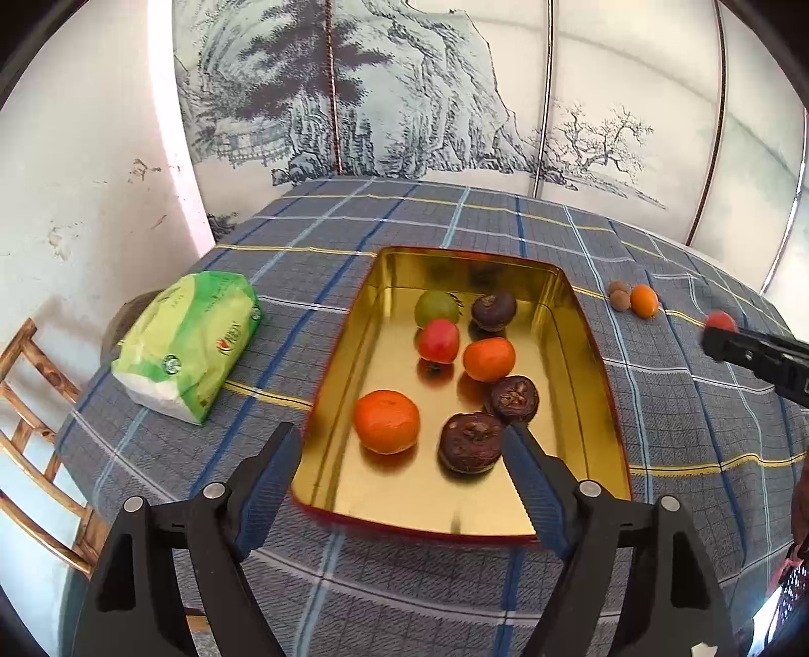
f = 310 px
est. distance the dark fruit @ column 470, row 443 to the red tomato @ column 439, row 338: 8.3cm
the red tomato @ column 439, row 338 grasp width: 3.1cm
farther from lens, the red tomato @ column 439, row 338 or the dark fruit @ column 470, row 443: the red tomato
